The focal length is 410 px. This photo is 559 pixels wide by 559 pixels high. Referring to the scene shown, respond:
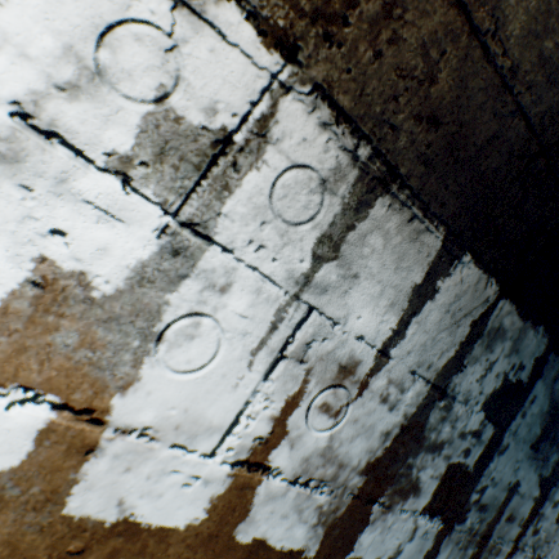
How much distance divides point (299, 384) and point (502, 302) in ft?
2.13

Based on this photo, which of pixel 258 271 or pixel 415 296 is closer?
pixel 258 271

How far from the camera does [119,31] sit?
56 cm

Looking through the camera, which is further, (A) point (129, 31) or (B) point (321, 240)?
(B) point (321, 240)

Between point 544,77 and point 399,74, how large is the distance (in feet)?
1.39

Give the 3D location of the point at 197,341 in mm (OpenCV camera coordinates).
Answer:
(-139, 105, 762)

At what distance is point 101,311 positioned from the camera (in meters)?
0.68

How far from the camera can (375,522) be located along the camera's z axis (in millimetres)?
1146

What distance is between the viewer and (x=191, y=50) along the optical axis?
603 millimetres

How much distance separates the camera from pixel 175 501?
0.85 m

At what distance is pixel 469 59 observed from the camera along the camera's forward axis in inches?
31.5

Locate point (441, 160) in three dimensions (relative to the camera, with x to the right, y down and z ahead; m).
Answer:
(0.36, -0.27, 0.87)

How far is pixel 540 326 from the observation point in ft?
4.06

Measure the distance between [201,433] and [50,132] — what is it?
57cm

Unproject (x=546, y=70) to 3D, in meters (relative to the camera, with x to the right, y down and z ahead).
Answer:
(0.64, -0.50, 0.87)

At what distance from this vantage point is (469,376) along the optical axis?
1147 mm

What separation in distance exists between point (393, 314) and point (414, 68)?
0.54m

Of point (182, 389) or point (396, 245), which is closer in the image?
point (182, 389)

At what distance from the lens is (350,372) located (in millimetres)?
945

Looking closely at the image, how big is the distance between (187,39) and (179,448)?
0.70m

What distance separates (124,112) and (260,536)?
900mm

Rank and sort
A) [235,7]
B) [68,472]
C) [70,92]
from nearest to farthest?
[70,92] < [235,7] < [68,472]

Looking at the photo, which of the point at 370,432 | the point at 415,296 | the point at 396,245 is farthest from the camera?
the point at 370,432
